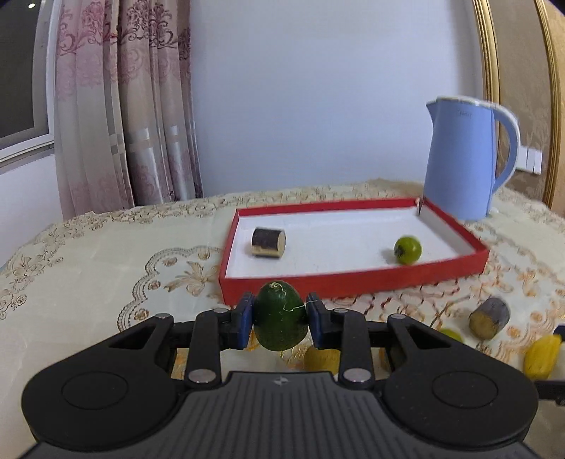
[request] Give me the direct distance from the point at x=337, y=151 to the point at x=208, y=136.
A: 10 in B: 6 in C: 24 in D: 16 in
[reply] C
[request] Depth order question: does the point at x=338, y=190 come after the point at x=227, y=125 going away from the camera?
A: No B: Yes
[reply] A
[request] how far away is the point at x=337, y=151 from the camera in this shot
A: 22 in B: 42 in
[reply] B
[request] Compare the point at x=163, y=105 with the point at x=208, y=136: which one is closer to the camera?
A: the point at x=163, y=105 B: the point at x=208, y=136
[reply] A
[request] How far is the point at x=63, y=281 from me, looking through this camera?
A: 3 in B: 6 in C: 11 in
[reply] C
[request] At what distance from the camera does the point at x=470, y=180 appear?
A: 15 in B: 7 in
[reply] A
